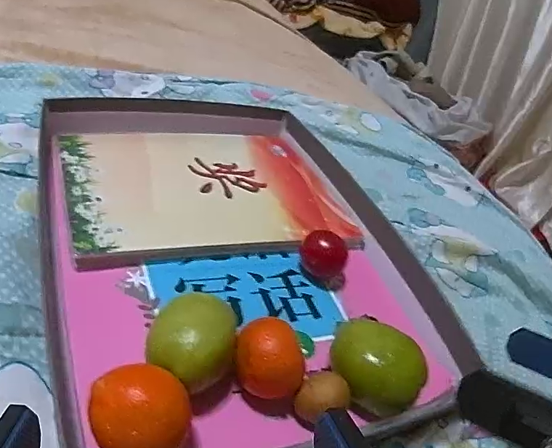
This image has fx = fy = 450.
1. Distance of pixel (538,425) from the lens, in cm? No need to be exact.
11 cm
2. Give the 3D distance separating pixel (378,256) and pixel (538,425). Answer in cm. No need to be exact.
21 cm
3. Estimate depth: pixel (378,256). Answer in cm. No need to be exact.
32 cm
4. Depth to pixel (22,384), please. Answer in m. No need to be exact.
0.17 m
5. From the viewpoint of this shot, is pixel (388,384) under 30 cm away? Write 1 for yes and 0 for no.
1
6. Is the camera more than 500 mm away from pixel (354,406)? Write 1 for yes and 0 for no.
0
